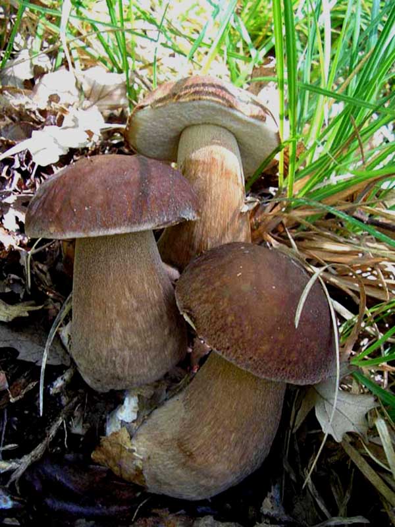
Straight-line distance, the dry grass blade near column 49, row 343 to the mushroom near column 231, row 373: 4.2 inches.
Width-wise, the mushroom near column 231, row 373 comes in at 3.0 inches.
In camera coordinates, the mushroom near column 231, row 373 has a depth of 12.6 inches.
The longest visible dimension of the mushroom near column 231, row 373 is 5.4 inches.
